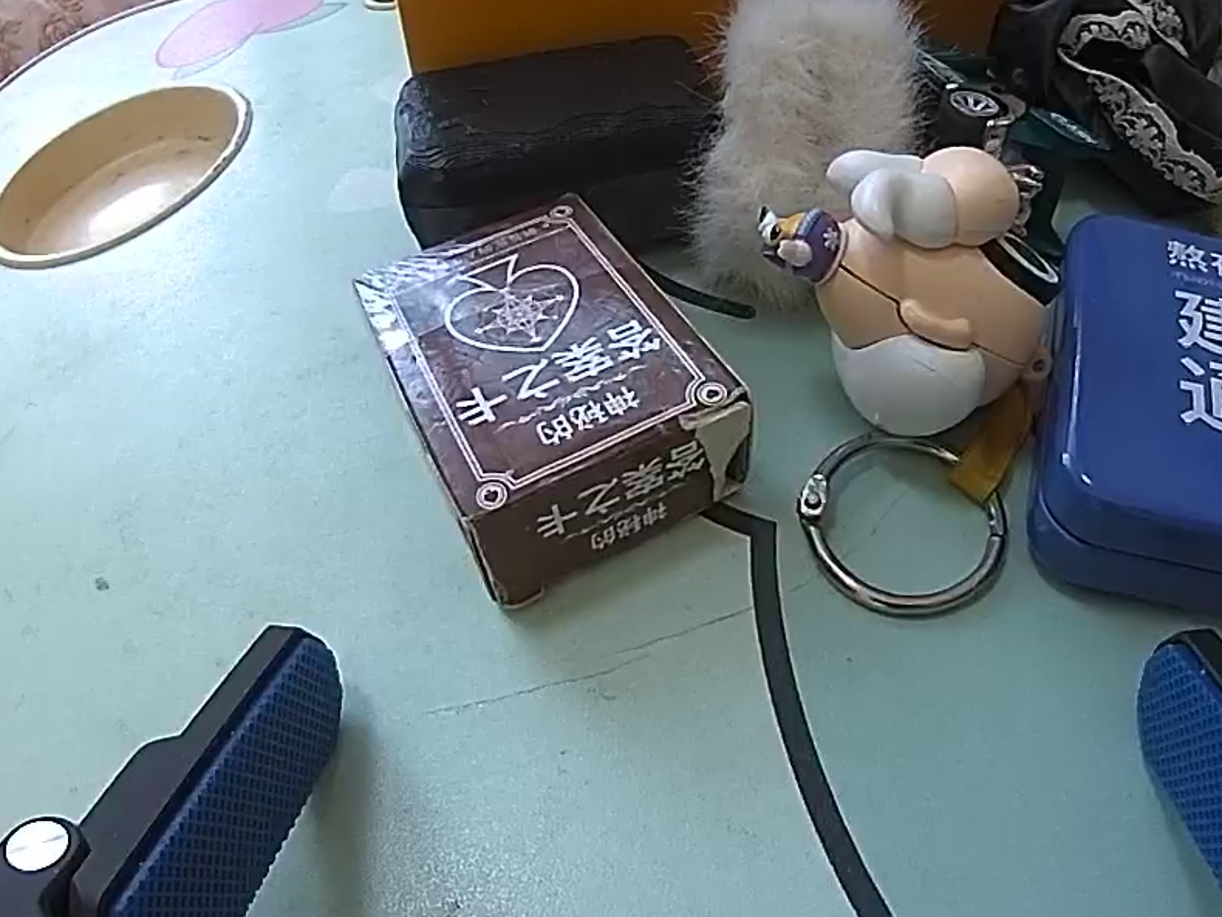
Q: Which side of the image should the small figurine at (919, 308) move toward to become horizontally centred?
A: Left
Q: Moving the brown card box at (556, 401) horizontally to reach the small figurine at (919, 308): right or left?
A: Right
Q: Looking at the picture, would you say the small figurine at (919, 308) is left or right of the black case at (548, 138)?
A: Right
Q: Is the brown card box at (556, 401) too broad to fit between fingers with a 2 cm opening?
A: Yes
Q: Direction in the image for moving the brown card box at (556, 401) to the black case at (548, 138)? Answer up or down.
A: Up
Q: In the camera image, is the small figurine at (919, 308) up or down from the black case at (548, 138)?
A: Down
